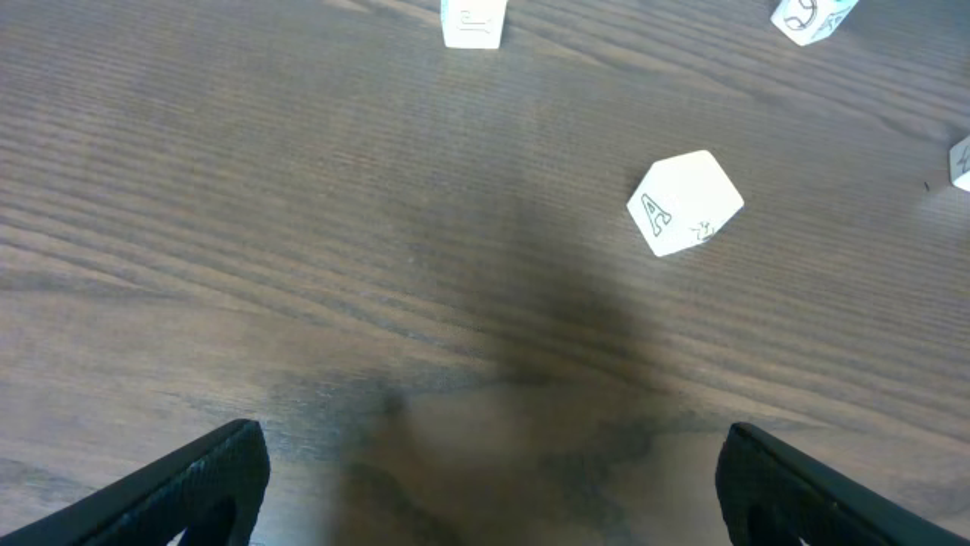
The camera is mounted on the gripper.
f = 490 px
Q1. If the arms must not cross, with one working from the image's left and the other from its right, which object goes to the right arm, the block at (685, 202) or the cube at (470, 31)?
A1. the block

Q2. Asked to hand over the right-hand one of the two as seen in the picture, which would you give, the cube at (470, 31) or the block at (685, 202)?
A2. the block

